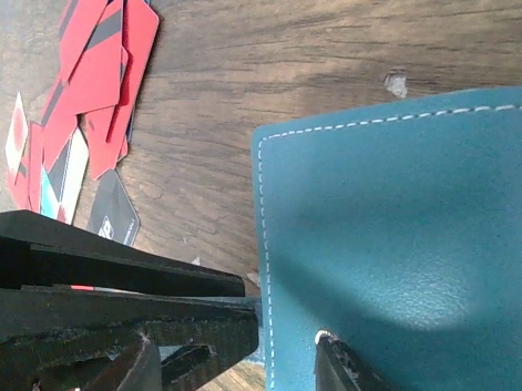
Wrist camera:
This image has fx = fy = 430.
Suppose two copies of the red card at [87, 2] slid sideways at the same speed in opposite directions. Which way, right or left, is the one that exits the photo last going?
Right
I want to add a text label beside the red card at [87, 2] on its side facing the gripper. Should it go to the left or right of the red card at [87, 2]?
Right
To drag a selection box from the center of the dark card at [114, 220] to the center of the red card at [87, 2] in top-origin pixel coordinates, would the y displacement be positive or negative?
Negative
